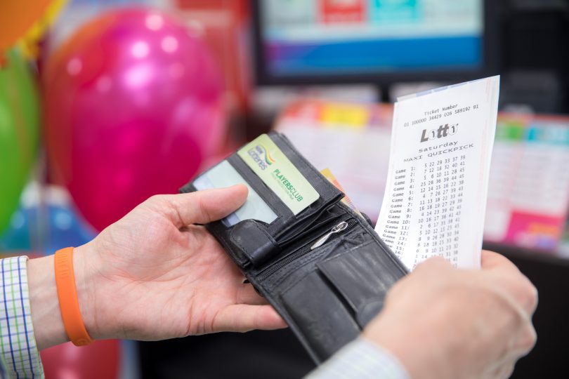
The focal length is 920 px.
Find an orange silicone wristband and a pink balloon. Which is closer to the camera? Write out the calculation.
Orange silicone wristband: pixel (69, 298), depth ≈ 84.8 cm
Pink balloon: pixel (130, 111), depth ≈ 115.7 cm
Comparison: 84.8 < 115.7
Closer: orange silicone wristband
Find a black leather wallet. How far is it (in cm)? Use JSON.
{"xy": [311, 259], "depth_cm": 81.2}
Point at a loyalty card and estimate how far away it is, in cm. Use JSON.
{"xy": [232, 179], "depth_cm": 89.0}
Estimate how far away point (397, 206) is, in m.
0.80
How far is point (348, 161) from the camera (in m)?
1.31
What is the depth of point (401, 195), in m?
0.80
